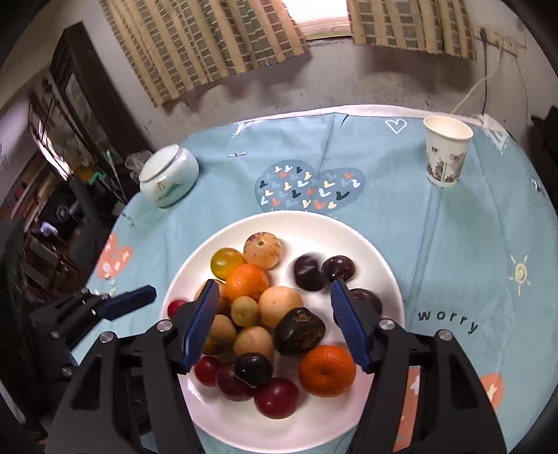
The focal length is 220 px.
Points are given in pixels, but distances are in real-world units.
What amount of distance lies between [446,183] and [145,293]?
1.204ft

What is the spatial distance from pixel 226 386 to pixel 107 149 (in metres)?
1.750

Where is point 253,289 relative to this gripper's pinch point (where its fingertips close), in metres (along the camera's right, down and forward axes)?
(-0.023, 0.022, 0.068)

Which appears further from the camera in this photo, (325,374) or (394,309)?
(394,309)

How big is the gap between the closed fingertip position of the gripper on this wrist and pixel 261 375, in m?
0.077

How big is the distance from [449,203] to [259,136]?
382mm

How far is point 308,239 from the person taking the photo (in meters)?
0.232

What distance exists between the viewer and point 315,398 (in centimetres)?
14.4

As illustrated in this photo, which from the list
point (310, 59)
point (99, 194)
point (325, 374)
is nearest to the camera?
point (325, 374)

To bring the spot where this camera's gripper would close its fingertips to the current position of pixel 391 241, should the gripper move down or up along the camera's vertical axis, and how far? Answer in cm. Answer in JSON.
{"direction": "up", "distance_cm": 2.2}

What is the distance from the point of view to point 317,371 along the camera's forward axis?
0.131m

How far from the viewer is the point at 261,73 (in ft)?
2.513

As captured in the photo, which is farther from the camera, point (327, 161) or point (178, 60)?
point (178, 60)

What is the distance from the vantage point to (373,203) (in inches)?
9.88

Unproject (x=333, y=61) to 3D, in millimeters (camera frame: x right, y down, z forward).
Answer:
(228, -659, 639)

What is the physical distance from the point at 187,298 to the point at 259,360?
138 millimetres

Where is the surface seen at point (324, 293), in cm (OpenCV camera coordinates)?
(4.9, 6.5, 20.4)

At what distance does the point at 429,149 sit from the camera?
212 millimetres

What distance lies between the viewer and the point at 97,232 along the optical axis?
57.21 inches

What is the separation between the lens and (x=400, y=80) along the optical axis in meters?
0.596

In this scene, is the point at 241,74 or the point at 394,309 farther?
the point at 241,74

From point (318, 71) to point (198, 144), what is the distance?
1.933 ft

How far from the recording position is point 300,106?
0.869 meters

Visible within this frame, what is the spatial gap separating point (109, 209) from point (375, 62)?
282.8 centimetres

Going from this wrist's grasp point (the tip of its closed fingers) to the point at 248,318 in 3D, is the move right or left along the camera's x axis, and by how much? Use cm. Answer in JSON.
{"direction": "left", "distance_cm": 2.4}

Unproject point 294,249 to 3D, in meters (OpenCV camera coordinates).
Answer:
(0.020, 0.023, 0.238)

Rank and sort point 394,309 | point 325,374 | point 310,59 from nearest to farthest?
point 325,374 < point 394,309 < point 310,59
